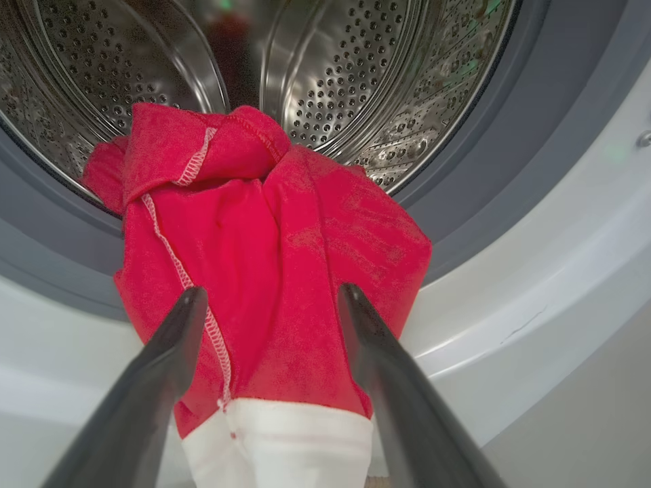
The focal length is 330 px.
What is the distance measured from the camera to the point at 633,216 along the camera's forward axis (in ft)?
0.63

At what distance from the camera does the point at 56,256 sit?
169mm

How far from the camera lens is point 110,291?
0.592 ft

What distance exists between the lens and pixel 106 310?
0.561 feet

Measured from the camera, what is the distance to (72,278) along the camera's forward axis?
0.551 feet

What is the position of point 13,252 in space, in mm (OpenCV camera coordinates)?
(-159, 5, 147)

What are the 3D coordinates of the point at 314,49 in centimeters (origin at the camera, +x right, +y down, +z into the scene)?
(-1.3, -23.3, 39.1)

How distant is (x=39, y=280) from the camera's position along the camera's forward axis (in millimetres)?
152

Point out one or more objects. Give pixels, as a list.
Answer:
- holed steel drum (323, 68)

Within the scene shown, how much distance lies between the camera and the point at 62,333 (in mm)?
154

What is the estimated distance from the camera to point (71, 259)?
0.580 feet
